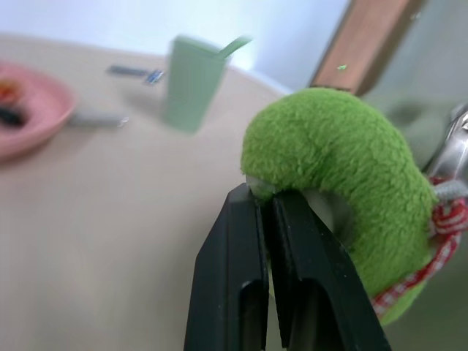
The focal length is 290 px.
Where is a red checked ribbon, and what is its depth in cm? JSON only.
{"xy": [449, 222], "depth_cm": 7.8}
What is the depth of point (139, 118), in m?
0.365
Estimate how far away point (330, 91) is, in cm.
8.2
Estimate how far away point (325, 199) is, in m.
0.086
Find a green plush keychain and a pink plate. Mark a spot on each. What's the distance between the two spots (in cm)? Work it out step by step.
Green plush keychain: at (319, 142), depth ≈ 7.8 cm
Pink plate: at (47, 105), depth ≈ 28.4 cm
Gap in the image plane ≈ 21.7 cm
Depth gap = 28.4 − 7.8 = 20.6 cm
Distance = √(gap in the image plane² + depth gap²) = √(21.7² + 20.6²) = 29.9 cm
